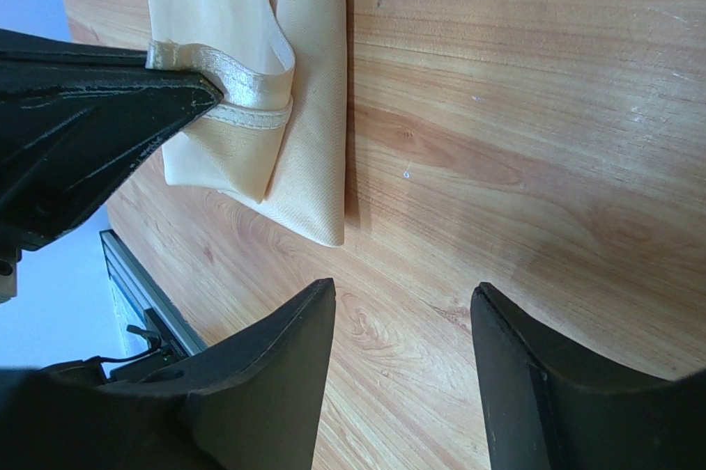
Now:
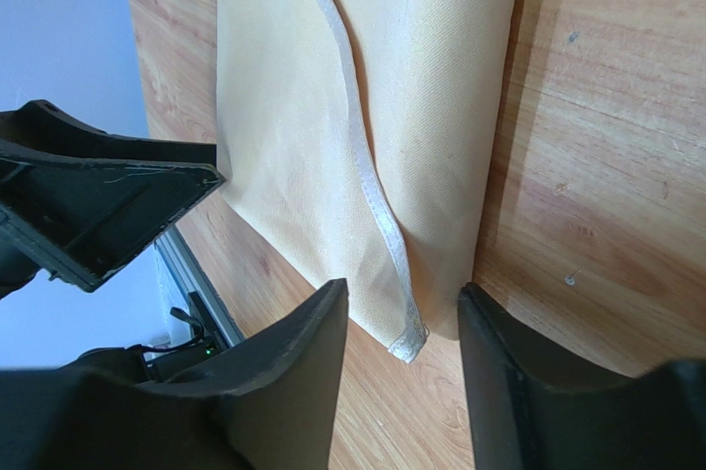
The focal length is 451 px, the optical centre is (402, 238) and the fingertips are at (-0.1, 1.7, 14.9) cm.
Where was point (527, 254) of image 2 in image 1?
[379, 165]
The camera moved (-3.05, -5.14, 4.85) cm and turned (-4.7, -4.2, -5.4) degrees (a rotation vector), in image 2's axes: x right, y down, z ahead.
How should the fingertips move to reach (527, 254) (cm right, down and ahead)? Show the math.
In image 1: (379, 165)
Lens distortion: small
Corrected for the turn = (379, 165) rotated by (4.7, 4.2, 5.4) degrees = (421, 126)
Parallax in y = 126 - 254 = -128 px
Pixels from centre = 126 - 238 = -112 px
Depth = (focal length * move down - pixels from centre * move ahead) / parallax = (451 * (-5.14) - (-112) * 4.85) / (-128) = (-2318.14 - (-543.2)) / (-128) = -1774.94 / (-128) = 13.9 cm
Right of the camera = (x - centre x) * depth / focal length = (527 - 402) * 13.9 / 451 = 3.9 cm
Down from the camera = (y - centre y) * depth / focal length = (254 - 238) * 13.9 / 451 = 0.5 cm
Offset = (right, down, depth) - fingertips = (3.9, 0.5, 13.9) - (-0.1, 1.7, 14.9) = (4.0, -1.2, -1.0) cm
If I closed now, would that point be between the fingertips? maybe
